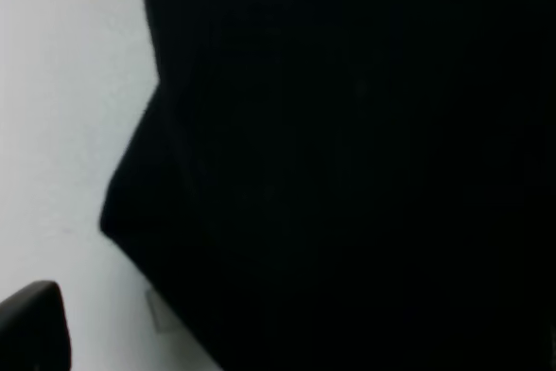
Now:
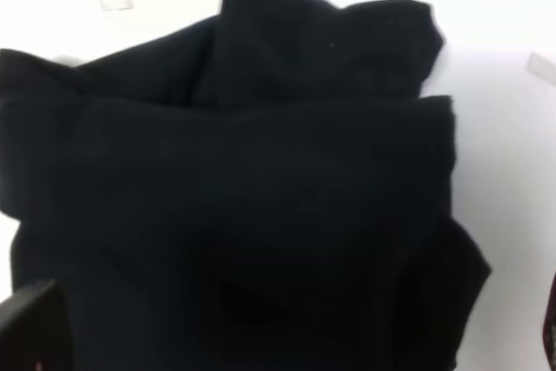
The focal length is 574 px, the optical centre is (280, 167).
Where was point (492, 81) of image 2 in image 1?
out of view
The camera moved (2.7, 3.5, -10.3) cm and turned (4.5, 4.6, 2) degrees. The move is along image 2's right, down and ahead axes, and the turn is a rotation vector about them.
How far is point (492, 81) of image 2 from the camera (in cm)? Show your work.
Same point in image 1: out of view, so can't triangulate
Depth by eye ≈ 31.7 cm
